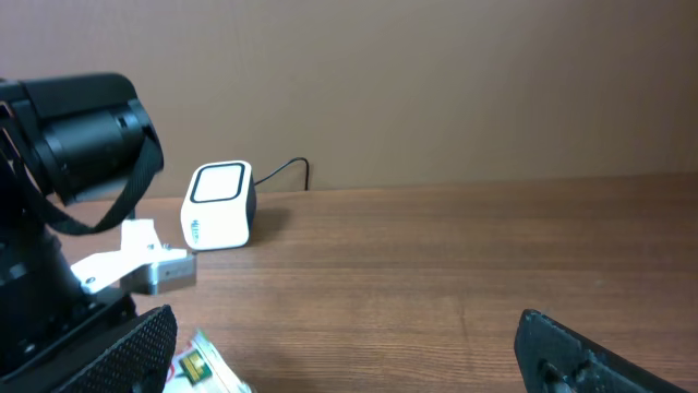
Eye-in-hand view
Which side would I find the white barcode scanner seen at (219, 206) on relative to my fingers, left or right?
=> From what I can see, left.
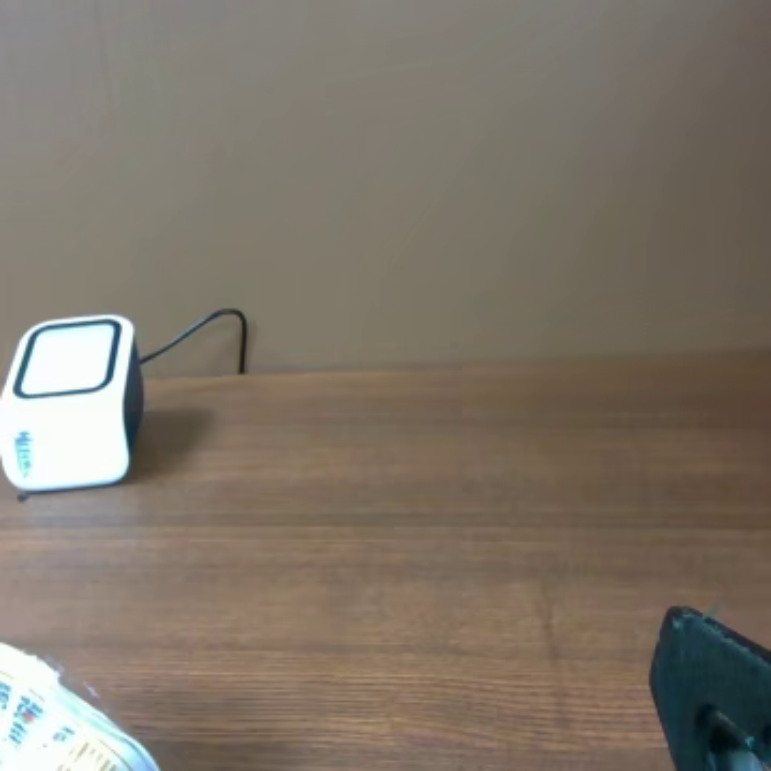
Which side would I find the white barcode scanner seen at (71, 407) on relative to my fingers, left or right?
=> From what I can see, left.
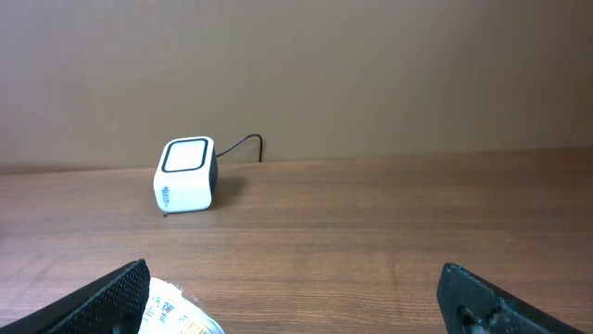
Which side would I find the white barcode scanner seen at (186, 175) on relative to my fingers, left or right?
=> From what I can see, left.
